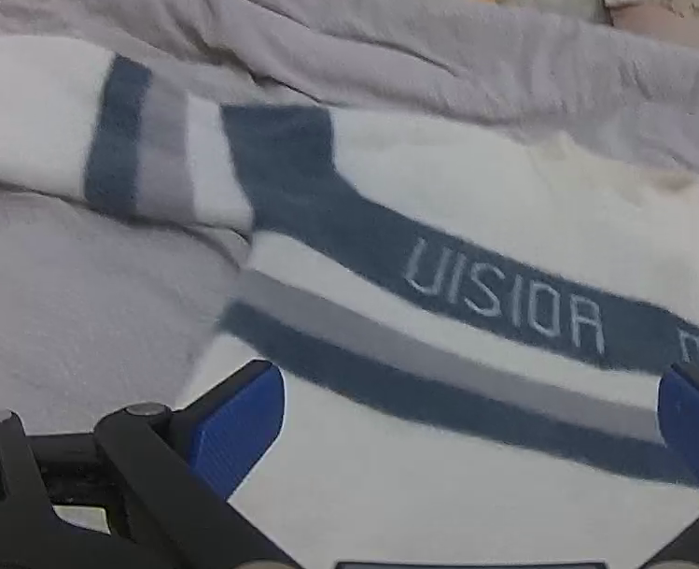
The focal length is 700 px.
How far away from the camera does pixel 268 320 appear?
364 millimetres

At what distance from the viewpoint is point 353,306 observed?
0.39 m

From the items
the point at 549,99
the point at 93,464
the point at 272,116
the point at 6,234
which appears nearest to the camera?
the point at 93,464

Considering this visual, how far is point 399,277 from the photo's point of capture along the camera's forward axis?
421 millimetres

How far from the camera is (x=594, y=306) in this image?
448 millimetres

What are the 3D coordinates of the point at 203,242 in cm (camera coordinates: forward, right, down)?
(41.8, -8.8, -2.4)

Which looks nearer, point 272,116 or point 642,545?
point 642,545

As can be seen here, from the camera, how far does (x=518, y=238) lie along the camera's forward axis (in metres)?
0.49

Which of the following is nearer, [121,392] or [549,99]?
[121,392]

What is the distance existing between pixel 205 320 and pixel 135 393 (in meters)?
0.07

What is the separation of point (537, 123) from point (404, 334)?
16.16 inches

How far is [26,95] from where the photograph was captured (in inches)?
17.80

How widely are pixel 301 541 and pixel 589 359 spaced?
216mm

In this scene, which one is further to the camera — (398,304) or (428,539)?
(398,304)

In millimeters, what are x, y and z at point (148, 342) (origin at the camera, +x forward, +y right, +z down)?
(350, -103, 31)

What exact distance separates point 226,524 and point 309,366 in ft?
0.89

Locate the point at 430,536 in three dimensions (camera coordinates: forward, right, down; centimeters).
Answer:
(28.1, 3.1, 10.7)

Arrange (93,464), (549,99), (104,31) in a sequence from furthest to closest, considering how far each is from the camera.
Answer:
(549,99), (104,31), (93,464)

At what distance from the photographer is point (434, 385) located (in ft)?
1.16

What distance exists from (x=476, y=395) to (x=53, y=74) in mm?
366

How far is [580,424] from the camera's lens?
34.9 cm

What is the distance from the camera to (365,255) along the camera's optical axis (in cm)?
42.5

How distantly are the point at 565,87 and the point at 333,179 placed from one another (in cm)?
35.4
